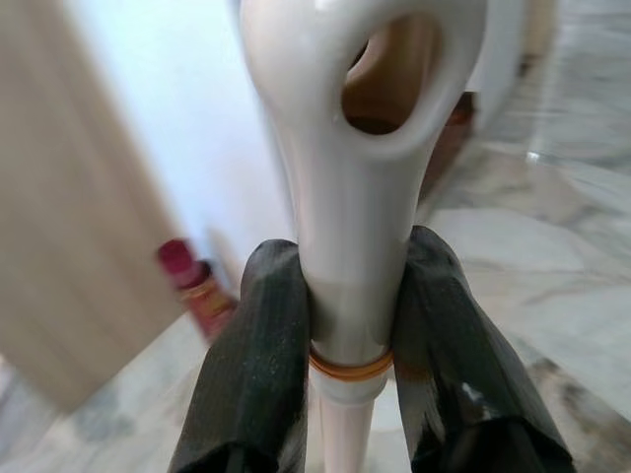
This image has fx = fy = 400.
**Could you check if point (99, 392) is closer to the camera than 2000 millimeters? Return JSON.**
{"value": true}

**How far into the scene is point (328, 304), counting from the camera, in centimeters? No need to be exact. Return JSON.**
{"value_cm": 8}

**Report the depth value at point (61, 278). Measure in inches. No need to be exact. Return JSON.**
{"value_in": 33}

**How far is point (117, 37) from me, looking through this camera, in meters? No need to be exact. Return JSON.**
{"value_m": 0.75}

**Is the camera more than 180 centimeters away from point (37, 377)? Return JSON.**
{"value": false}

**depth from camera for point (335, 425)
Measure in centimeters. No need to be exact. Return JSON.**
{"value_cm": 12}

